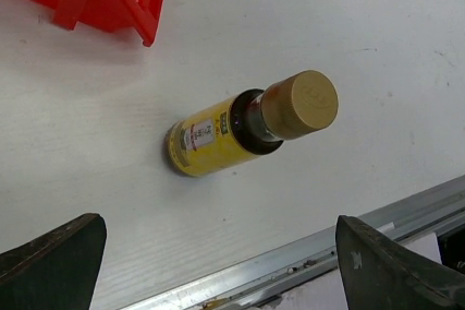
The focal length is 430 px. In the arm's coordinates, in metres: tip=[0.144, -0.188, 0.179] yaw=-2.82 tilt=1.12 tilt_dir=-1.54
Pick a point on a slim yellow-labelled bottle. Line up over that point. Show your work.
Slim yellow-labelled bottle: pixel (242, 123)
Going straight down, the gripper lands at: (102, 233)
Offset right in the picture ≈ 0.043 m
Offset up in the picture ≈ 0.056 m
Picture right, in the arm's axes = (cos(yaw), sin(yaw)) = (cos(-2.82), sin(-2.82)) = (-0.949, -0.316)
Picture up, in the arm's axes = (-sin(yaw), cos(yaw)) = (0.316, -0.949)
Move = offset right × picture right + offset up × picture up = 0.043 × (-0.949, -0.316) + 0.056 × (0.316, -0.949) = (-0.023, -0.067) m
New position = tip + move = (0.144, -0.188) + (-0.023, -0.067) = (0.121, -0.255) m
Length of the move = √((-0.023)² + (-0.067)²) = 0.071 m
Lined up before moving (within 0.02 m)? 0.071 ≥ 0.02, so no
